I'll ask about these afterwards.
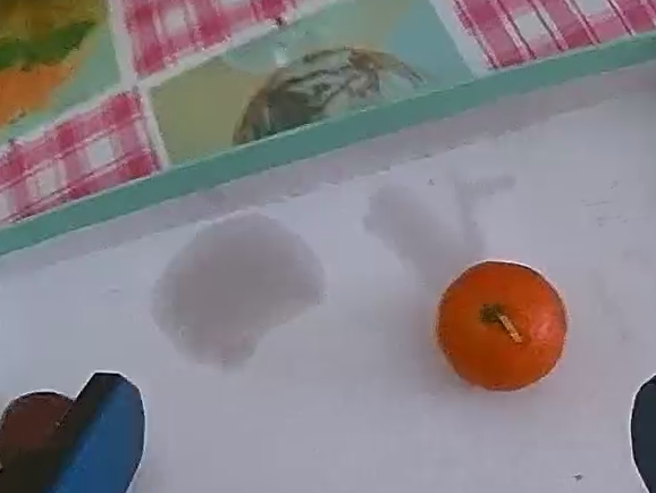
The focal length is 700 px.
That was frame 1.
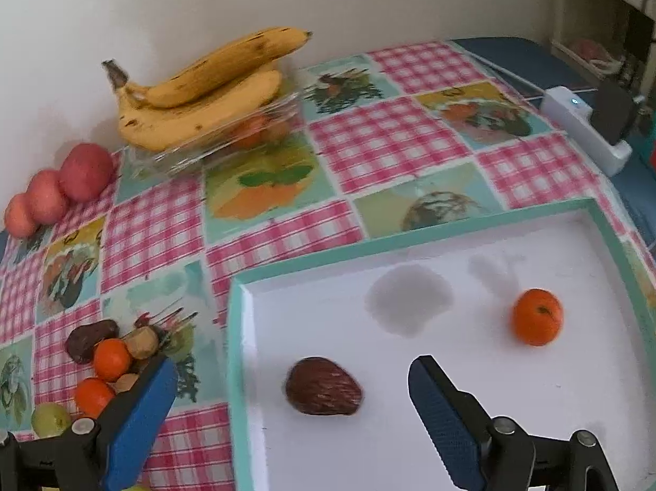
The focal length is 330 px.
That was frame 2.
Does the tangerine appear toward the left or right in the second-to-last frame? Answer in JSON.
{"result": "right"}

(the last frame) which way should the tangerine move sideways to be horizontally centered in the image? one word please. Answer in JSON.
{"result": "left"}

